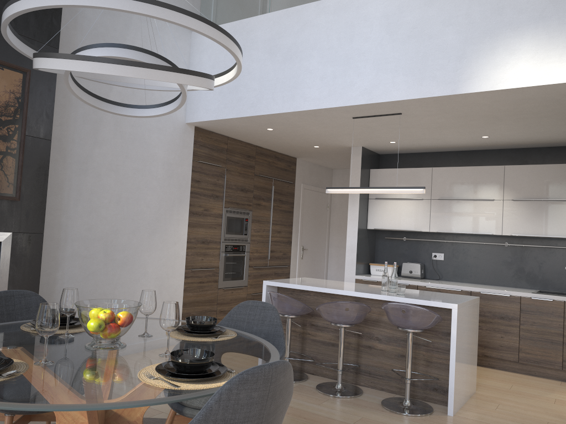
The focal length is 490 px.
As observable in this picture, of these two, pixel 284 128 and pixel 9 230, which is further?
pixel 284 128

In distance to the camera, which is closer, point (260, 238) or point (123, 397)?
point (123, 397)

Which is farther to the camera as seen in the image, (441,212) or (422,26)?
(441,212)

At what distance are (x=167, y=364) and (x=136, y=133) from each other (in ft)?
11.8

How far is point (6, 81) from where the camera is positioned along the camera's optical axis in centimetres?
354

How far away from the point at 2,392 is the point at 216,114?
412 cm

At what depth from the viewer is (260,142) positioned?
640cm

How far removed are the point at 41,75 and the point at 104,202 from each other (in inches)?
51.6

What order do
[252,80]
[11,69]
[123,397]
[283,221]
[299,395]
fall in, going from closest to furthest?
[123,397] → [11,69] → [299,395] → [252,80] → [283,221]

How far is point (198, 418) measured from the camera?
4.62 feet

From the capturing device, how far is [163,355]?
200 centimetres

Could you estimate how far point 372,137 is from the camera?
572 centimetres

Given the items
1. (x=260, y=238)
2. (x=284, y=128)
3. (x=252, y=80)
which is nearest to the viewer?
(x=252, y=80)

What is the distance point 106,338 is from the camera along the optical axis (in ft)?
6.76

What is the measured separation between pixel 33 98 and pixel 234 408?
321 centimetres

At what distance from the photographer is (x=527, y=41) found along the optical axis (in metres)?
3.63

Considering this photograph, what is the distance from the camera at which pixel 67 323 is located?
2.26 m

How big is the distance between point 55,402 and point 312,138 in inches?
193

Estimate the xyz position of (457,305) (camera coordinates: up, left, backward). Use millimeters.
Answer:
(-722, -1349, -3780)

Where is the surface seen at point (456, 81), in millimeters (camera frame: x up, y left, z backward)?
(1035, -1382, -3897)

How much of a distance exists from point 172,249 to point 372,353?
2.42m

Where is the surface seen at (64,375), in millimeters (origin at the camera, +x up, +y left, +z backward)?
(-562, 748, -1681)

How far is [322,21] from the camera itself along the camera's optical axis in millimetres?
4626
